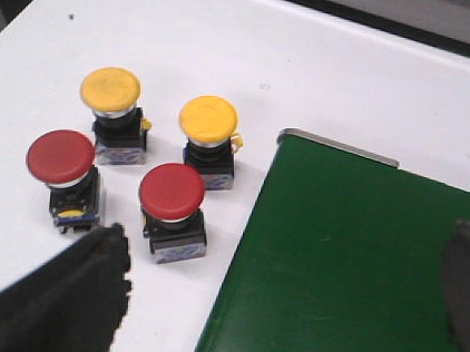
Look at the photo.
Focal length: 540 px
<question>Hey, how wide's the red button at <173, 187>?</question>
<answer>roughly 3.7 cm</answer>
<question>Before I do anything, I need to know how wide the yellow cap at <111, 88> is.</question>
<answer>3.7 cm</answer>
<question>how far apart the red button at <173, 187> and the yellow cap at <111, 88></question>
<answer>Just about 8.8 cm.</answer>
